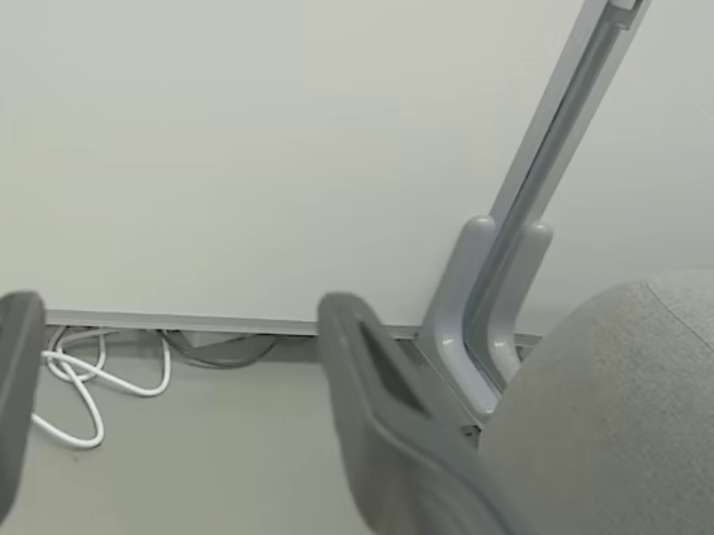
### Please estimate how far point (18, 69) lies from point (669, 397). [metres] Number only.
0.574

### how far apart point (63, 341) and point (72, 232)
[metres] Number only.
0.173

### I want to know how far point (18, 69) is from the camera. [metres] Number only.
0.611

### What distance is there between point (260, 492) and point (361, 62)? [metres] Number only.
0.443

### Which one is more in the foreground, point (669, 397) or point (361, 62)?
point (669, 397)

### Estimate the distance from the camera to point (260, 492). [metres] Number only.
0.749

